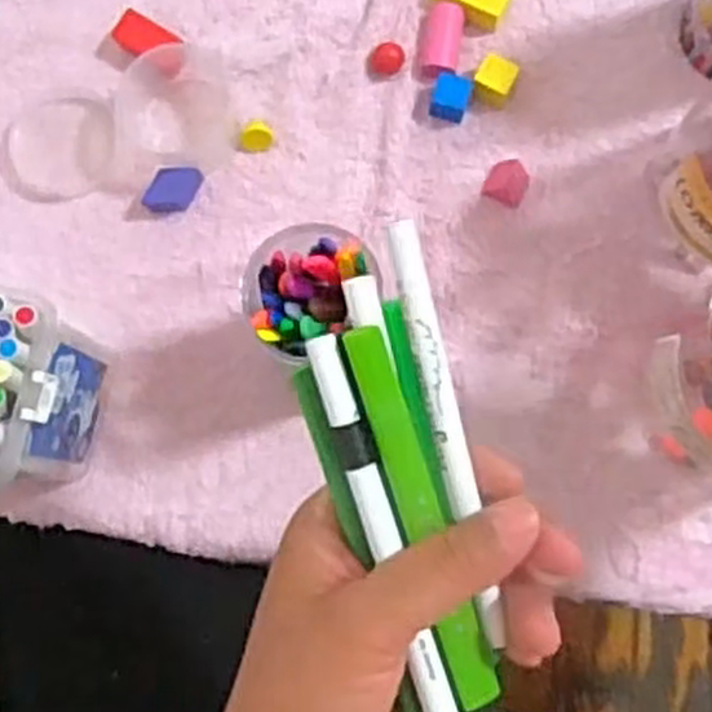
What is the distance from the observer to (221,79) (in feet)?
1.842

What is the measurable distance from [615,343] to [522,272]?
6.1cm

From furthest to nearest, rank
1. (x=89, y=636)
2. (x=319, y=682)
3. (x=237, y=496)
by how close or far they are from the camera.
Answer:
1. (x=89, y=636)
2. (x=237, y=496)
3. (x=319, y=682)

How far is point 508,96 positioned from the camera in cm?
55.6

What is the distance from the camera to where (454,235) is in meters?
0.542

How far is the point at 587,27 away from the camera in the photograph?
0.562 metres

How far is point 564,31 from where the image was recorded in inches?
22.10

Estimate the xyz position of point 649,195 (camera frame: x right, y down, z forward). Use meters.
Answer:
(0.161, -0.088, 0.541)

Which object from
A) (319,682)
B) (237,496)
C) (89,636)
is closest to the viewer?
(319,682)

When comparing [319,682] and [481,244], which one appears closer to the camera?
[319,682]

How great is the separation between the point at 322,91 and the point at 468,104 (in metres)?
0.084

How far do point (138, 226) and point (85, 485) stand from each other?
5.71 inches

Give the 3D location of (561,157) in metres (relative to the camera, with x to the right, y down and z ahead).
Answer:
(0.115, -0.112, 0.549)

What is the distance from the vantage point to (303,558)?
0.320 meters

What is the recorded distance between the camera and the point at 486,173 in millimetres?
547

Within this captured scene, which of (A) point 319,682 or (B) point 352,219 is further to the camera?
(B) point 352,219

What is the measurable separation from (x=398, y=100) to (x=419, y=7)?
0.059 metres

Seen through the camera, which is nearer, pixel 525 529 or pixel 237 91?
pixel 525 529

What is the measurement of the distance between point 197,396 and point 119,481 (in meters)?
0.060

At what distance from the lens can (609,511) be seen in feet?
1.723

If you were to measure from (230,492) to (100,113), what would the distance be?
0.761ft

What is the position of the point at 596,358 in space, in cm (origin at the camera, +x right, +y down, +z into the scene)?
(12.6, 0.0, 52.8)

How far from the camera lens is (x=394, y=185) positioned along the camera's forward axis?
21.51 inches
